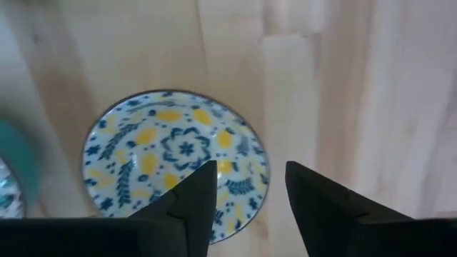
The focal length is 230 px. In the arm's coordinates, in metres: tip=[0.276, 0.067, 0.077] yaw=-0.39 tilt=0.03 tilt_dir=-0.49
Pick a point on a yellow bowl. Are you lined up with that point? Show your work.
Yellow bowl: at (175, 168)
Spot straight below the gripper: (239, 116)
Offset right in the image ≈ -0.053 m
Offset up in the image ≈ -0.041 m
Image right, in the arm's axes = (cos(yaw), sin(yaw)) = (cos(-0.39), sin(-0.39)) = (0.925, -0.380)
Image up, in the arm's axes = (-sin(yaw), cos(yaw)) = (0.380, 0.925)
Move = offset right · image right + offset up · image up = -0.053 · (0.925, -0.380) + (-0.041) · (0.380, 0.925) = (-0.065, -0.018) m
New position = tip + move = (0.276, 0.067) + (-0.065, -0.018) = (0.211, 0.049) m
Distance to move = √((-0.065)² + (-0.018)²) = 0.067 m
Lined up (within 0.02 m)? 0.067 ≥ 0.02, so no
